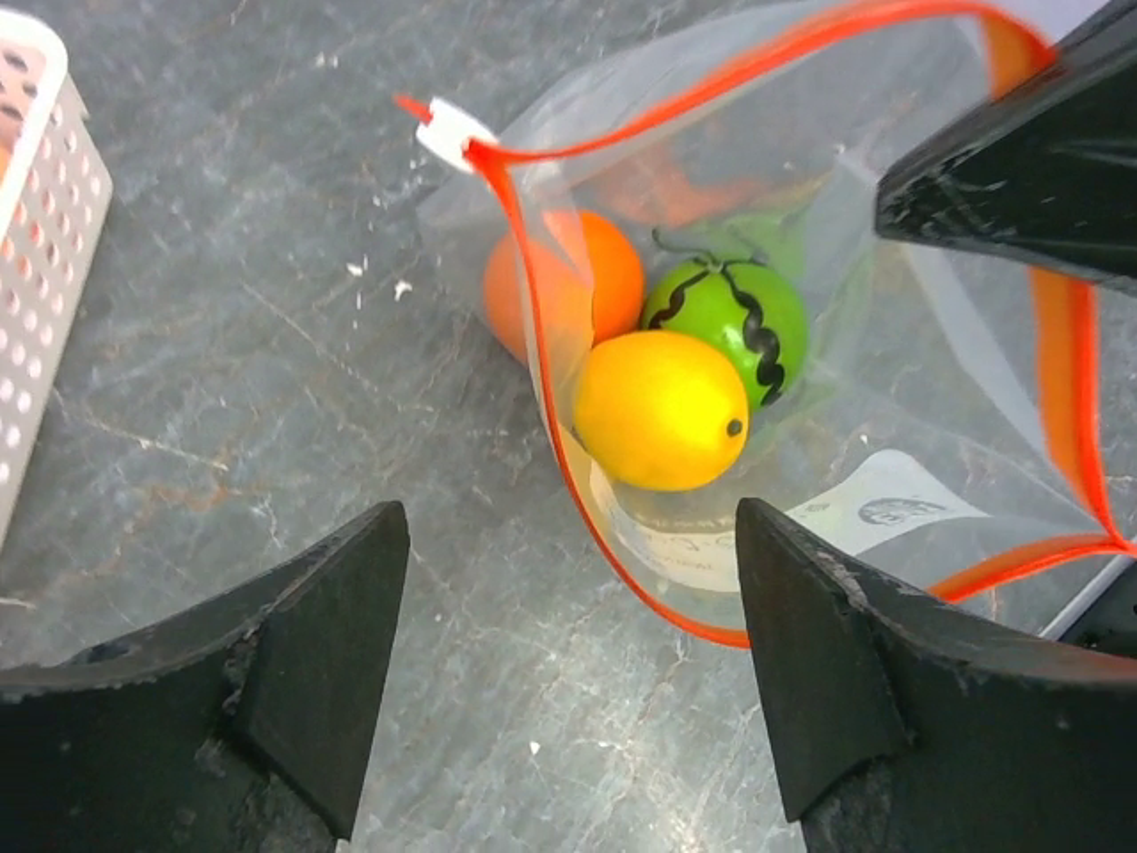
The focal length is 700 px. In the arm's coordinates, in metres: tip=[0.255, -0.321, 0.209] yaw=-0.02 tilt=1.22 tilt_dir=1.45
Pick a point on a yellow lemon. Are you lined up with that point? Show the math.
Yellow lemon: at (661, 413)
Going straight down, the gripper lands at: (462, 595)
Gap right in the image ~ 0.063 m
Gap up in the image ~ 0.062 m
Image right, in the arm's axes = (cos(yaw), sin(yaw)) = (cos(-0.02), sin(-0.02)) = (1.000, -0.020)
Image up, in the arm's axes = (-sin(yaw), cos(yaw)) = (0.020, 1.000)
Move = gap right * image right + gap up * image up = 0.063 * (1.000, -0.020) + 0.062 * (0.020, 1.000) = (0.064, 0.061) m
Target = tip + move = (0.255, -0.321) + (0.064, 0.061) = (0.319, -0.260) m
Length of the move = sqrt(0.064**2 + 0.061**2) = 0.088 m
Lined up (within 0.02 m)? 0.088 >= 0.02, so no
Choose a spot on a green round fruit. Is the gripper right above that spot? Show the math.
Green round fruit: at (736, 302)
Going straight down, the gripper lands at: (462, 595)
Gap right in the image ~ 0.106 m
Gap up in the image ~ 0.122 m
Image right, in the arm's axes = (cos(yaw), sin(yaw)) = (cos(-0.02), sin(-0.02)) = (1.000, -0.020)
Image up, in the arm's axes = (-sin(yaw), cos(yaw)) = (0.020, 1.000)
Move = gap right * image right + gap up * image up = 0.106 * (1.000, -0.020) + 0.122 * (0.020, 1.000) = (0.108, 0.120) m
Target = tip + move = (0.255, -0.321) + (0.108, 0.120) = (0.363, -0.201) m
Length of the move = sqrt(0.108**2 + 0.120**2) = 0.161 m
Lined up (within 0.02 m)? 0.161 >= 0.02, so no
